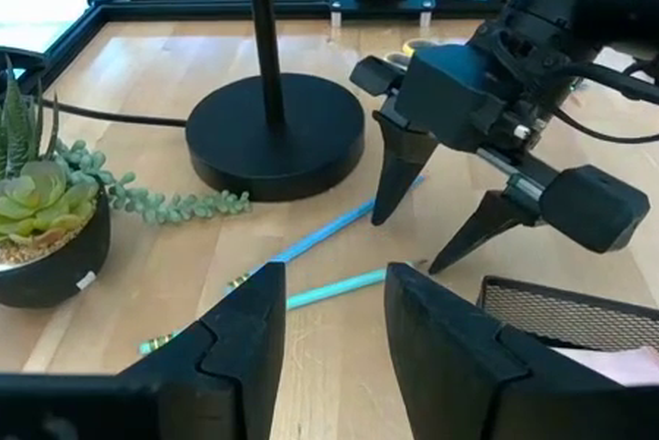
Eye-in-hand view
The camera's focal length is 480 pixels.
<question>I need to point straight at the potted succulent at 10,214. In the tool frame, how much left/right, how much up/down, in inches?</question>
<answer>left: 6.7 / down: 1.6</answer>
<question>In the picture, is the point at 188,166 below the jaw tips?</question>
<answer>no</answer>
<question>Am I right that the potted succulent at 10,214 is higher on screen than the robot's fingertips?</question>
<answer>yes</answer>
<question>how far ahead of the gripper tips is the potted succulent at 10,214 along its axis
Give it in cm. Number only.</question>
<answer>15.2</answer>
